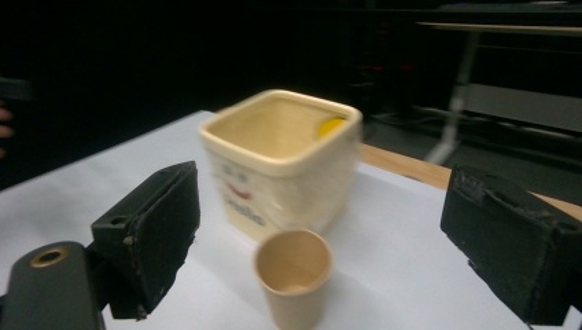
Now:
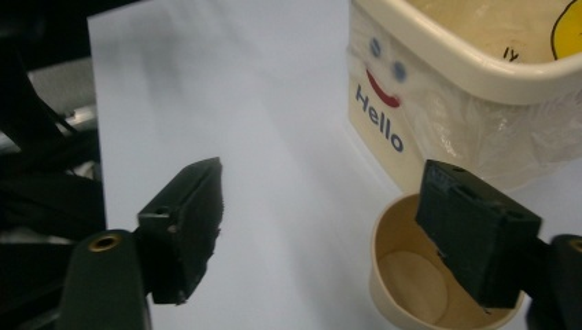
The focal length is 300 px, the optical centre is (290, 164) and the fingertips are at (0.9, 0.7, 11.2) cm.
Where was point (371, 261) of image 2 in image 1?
[260, 280]
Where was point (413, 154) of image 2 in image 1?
[269, 221]
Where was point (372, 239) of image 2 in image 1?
[254, 267]
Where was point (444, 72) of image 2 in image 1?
[260, 170]
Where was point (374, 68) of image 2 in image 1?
[229, 180]
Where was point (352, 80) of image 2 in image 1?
[220, 193]
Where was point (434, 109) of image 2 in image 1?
[265, 190]
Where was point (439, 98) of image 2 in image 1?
[265, 184]
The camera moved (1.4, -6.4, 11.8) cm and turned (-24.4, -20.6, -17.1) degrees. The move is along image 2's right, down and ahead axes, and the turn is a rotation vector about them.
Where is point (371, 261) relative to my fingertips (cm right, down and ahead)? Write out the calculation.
In image 1: (260, 280)
Lens distortion: small
Corrected for the turn = (260, 280) rotated by (24.4, 20.6, 17.1) degrees = (355, 151)
Parallax in y = 151 - 261 = -110 px
Pixels from centre = 151 - 164 = -13 px
Depth = (focal length × move down - pixels from centre × move ahead) / parallax = (300 × (-6.4) - (-13) × 11.8) / (-110) = (-1920 - (-153.4)) / (-110) = -1766.6 / (-110) = 16.1 cm
Right of the camera = (x - centre x) × depth / focal length = (371 - 290) × 16.1 / 300 = 4.3 cm
Down from the camera = (y - centre y) × depth / focal length = (261 - 164) × 16.1 / 300 = 5.2 cm
Offset = (right, down, depth) - fingertips = (4.3, 5.2, 16.1) - (0.9, 0.7, 11.2) = (3.4, 4.5, 4.9) cm
If I closed now, would that point be between the fingertips? no
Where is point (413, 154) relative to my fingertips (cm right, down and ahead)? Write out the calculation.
In image 1: (269, 221)
Lens distortion: small
Corrected for the turn = (269, 221) rotated by (24.4, 20.6, 17.1) degrees = (383, 99)
Parallax in y = 99 - 154 = -55 px
Pixels from centre = 99 - 164 = -65 px
Depth = (focal length × move down - pixels from centre × move ahead) / parallax = (300 × (-6.4) - (-65) × 11.8) / (-55) = (-1920 - (-767)) / (-55) = -1153 / (-55) = 21.0 cm
Right of the camera = (x - centre x) × depth / focal length = (413 - 290) × 21.0 / 300 = 8.6 cm
Down from the camera = (y - centre y) × depth / focal length = (154 - 164) × 21.0 / 300 = -0.7 cm
Offset = (right, down, depth) - fingertips = (8.6, -0.7, 21.0) - (0.9, 0.7, 11.2) = (7.7, -1.4, 9.8) cm
If I closed now, would that point be between the fingertips? no
